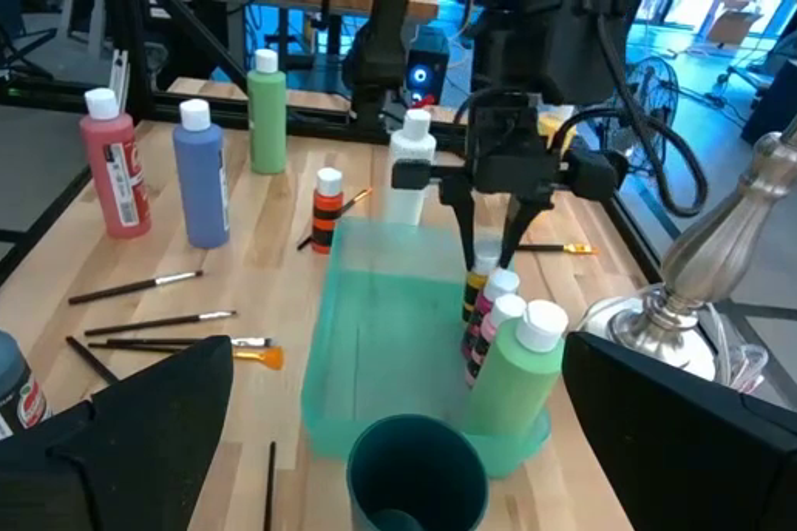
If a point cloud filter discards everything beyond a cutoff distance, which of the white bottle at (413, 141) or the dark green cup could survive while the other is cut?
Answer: the dark green cup
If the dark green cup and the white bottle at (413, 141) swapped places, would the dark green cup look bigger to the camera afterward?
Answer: no
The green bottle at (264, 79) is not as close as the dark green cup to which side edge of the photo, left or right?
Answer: right
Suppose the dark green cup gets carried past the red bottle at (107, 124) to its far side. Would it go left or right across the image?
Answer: left
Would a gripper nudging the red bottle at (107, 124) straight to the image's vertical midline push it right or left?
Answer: right
